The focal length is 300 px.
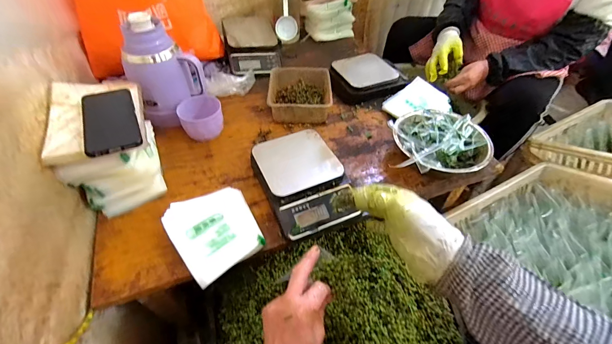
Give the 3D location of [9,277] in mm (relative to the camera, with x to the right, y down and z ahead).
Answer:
(-320, 113, 319)

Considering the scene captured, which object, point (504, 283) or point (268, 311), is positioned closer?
point (504, 283)

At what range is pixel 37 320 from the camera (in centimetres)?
34.1

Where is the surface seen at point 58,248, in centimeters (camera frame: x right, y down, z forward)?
(-35.2, 10.9, 42.1)

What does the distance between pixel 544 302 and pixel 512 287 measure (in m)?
0.03

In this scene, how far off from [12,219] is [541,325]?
570 mm

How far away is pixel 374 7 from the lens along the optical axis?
1163 millimetres

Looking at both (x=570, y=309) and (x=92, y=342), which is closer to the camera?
(x=570, y=309)

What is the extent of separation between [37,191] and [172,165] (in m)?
0.23

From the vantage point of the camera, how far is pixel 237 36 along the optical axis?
0.87 metres

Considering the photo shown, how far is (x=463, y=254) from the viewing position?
0.972ft

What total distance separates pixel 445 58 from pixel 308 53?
0.42 meters

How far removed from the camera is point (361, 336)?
17.04 inches

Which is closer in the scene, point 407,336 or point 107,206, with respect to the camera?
point 407,336

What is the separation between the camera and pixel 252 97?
804 mm

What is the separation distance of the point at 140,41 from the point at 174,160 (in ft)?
0.82

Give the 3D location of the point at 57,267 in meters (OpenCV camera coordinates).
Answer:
(-0.339, 0.130, 0.404)

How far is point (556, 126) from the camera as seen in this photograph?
1.01 m

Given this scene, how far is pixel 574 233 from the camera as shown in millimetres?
635

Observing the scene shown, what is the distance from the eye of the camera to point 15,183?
0.37m

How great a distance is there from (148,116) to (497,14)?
103.9cm

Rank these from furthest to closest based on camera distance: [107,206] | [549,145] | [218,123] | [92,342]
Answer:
[549,145]
[218,123]
[107,206]
[92,342]

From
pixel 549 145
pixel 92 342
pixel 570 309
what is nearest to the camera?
pixel 570 309
